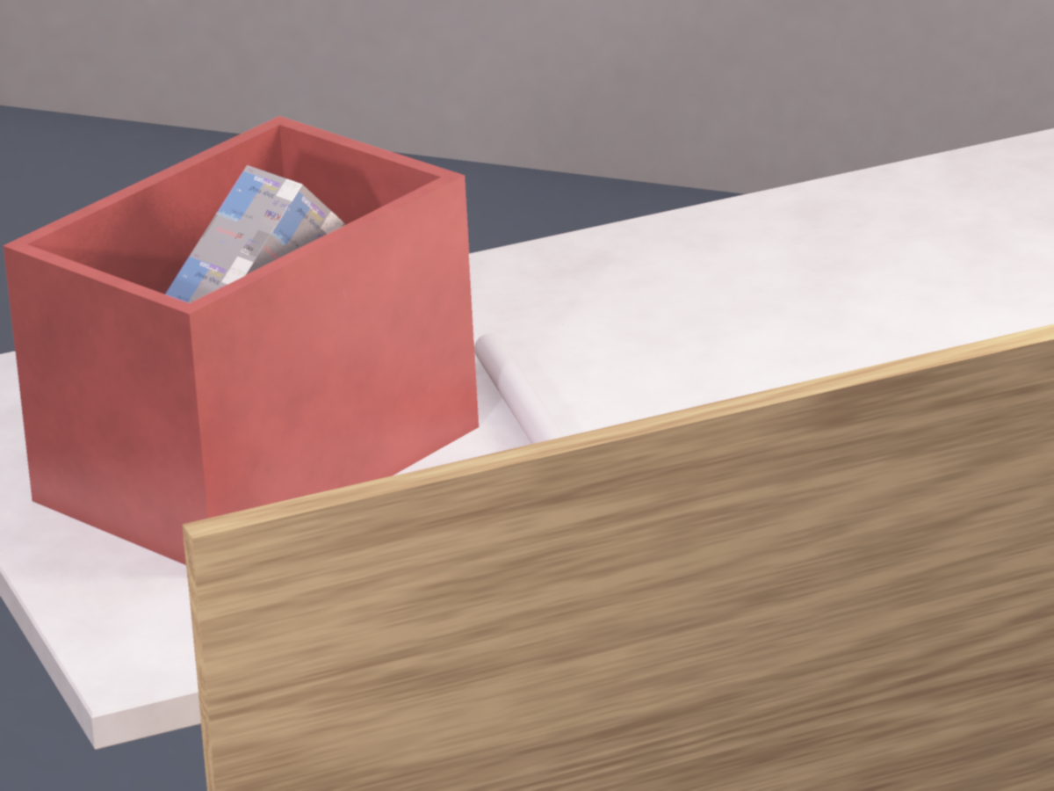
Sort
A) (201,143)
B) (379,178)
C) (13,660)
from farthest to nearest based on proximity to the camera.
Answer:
1. (201,143)
2. (13,660)
3. (379,178)

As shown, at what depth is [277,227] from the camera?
129.20 inches

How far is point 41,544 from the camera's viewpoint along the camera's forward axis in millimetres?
3324

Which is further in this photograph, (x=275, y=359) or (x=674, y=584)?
(x=275, y=359)

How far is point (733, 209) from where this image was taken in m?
3.809

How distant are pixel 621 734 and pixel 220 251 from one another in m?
0.634

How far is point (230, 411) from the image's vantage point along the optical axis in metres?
3.230

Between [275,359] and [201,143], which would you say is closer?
[275,359]

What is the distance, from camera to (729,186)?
236.38 inches

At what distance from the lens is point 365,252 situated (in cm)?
329.8

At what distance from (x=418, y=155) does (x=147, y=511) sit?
9.558ft

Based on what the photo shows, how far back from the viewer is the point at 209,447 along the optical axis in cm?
322.3

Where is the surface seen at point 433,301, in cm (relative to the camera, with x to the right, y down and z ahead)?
(-7.3, -7.3, 337.6)

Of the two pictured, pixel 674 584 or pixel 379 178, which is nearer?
pixel 674 584

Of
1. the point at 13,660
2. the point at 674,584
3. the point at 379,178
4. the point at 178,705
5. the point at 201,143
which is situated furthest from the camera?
the point at 201,143

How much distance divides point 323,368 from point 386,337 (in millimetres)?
69

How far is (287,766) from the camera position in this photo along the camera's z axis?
9.039 ft

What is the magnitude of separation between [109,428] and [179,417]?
0.087m

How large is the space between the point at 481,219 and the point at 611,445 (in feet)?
10.602

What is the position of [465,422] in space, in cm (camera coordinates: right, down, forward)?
(-4.9, 2.1, 344.7)

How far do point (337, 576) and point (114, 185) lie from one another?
11.382ft

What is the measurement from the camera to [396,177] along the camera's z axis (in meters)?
3.397

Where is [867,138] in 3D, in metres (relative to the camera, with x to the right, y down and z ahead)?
(0.461, -0.348, 5.890)
